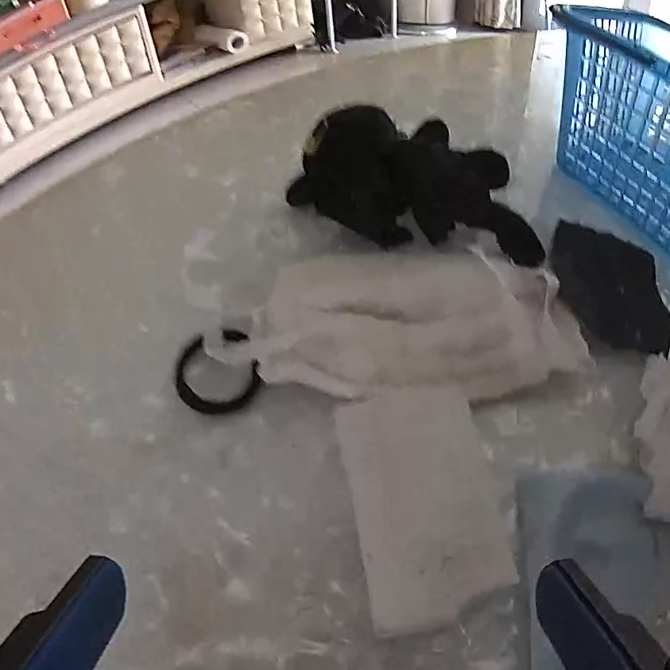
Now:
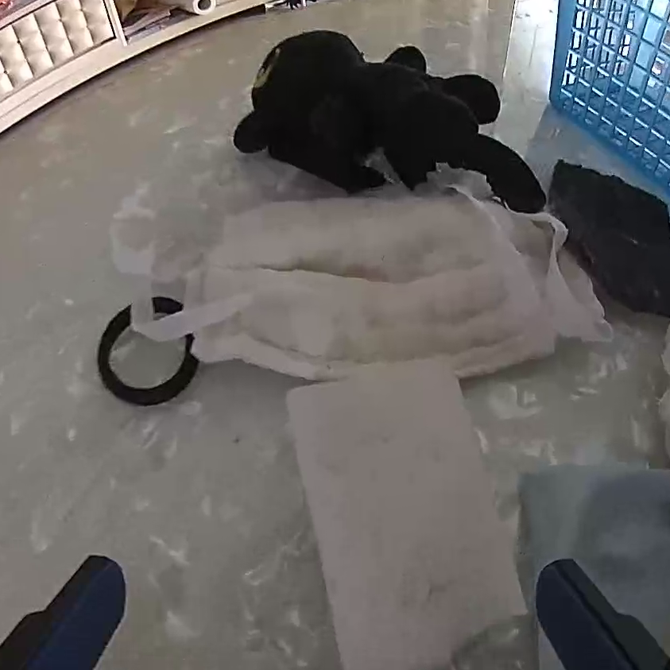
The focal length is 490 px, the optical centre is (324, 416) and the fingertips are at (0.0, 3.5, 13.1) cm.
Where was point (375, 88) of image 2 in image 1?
[406, 159]
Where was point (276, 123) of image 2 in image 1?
[323, 185]
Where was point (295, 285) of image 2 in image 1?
[341, 324]
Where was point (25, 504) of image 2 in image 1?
[105, 495]
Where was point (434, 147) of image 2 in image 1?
[454, 212]
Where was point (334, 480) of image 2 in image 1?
[370, 479]
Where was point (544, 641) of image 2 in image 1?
[540, 630]
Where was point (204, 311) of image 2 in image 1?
[267, 342]
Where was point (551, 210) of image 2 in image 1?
[549, 266]
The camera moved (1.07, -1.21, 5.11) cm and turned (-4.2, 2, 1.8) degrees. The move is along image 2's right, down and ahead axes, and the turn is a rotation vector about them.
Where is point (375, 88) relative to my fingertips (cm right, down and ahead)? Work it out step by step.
Match in image 1: (406, 159)
Lens distortion: too large to triangulate
Depth ≈ 20.7 cm
Right of the camera ≈ 2.6 cm
Down from the camera ≈ -16.6 cm
Offset = (right, down, depth) - fingertips = (2.6, -16.6, 20.7) - (0.0, 3.5, 13.1) = (2.6, -20.1, 7.6) cm
Between the fingers? no
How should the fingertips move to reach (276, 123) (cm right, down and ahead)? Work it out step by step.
Match in image 1: (323, 185)
Lens distortion: too large to triangulate
Depth ≈ 23.0 cm
Right of the camera ≈ -2.6 cm
Down from the camera ≈ -15.9 cm
Offset = (right, down, depth) - fingertips = (-2.6, -15.9, 23.0) - (0.0, 3.5, 13.1) = (-2.6, -19.4, 9.9) cm
Between the fingers? no
